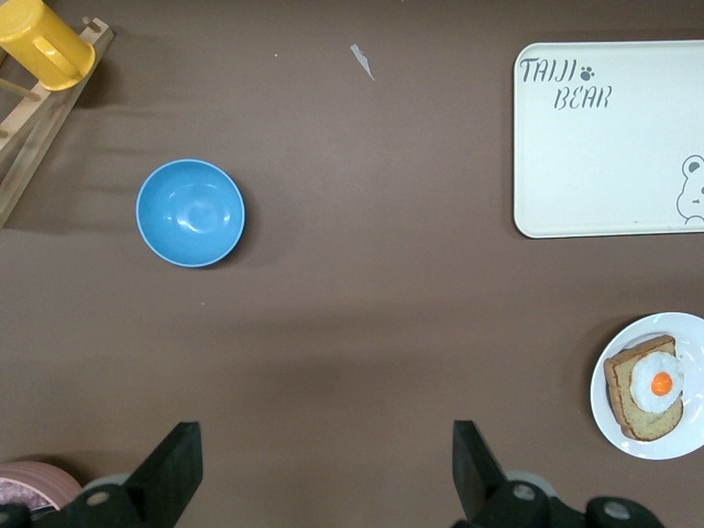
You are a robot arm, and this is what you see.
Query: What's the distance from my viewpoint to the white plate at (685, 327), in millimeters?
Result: I'd estimate 614 millimeters.
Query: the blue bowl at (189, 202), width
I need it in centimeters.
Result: That'd be about 13 centimeters.
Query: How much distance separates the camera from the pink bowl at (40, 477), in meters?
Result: Around 0.55 meters.
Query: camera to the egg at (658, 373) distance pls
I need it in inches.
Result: The camera is 24 inches from the egg at (658, 373).
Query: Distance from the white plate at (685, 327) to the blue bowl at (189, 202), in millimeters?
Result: roughly 724 millimeters
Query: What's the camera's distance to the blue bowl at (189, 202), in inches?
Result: Maybe 22 inches.
